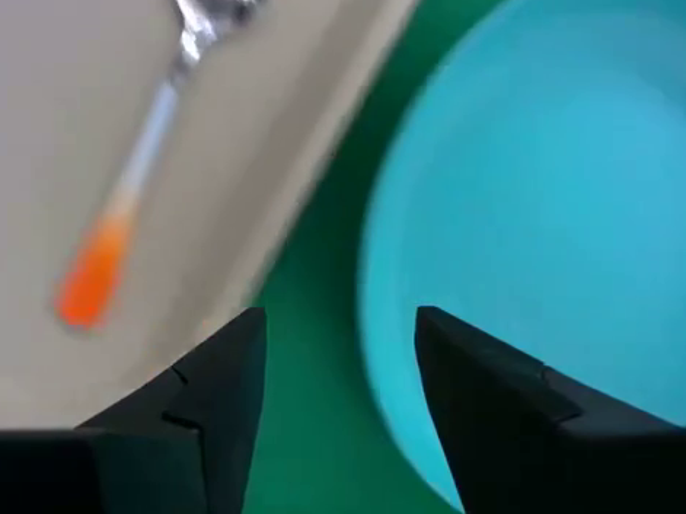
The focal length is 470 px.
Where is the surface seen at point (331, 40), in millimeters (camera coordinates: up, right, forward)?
(88, -5, 190)

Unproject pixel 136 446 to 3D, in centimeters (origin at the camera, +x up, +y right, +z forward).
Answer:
(-1.6, -1.8, 4.0)

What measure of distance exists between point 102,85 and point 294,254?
0.327 ft

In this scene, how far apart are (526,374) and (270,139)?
14.4cm

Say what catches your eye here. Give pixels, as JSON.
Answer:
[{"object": "spoon", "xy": [142, 153]}]

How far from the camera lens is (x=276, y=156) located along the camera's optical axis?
0.19 metres

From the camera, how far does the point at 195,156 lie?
184 millimetres

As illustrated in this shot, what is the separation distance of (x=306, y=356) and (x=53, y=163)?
127 millimetres

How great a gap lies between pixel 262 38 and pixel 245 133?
38 mm

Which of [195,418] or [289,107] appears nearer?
[195,418]

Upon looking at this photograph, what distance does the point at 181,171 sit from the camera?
18.4 centimetres

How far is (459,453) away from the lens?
3.47 inches

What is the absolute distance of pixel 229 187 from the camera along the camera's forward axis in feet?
0.62

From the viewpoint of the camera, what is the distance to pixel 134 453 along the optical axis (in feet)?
0.13

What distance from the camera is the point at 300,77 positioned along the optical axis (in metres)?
0.19

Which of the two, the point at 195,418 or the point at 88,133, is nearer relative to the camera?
the point at 195,418

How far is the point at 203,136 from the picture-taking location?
0.18m

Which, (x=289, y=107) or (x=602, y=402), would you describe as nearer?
(x=602, y=402)
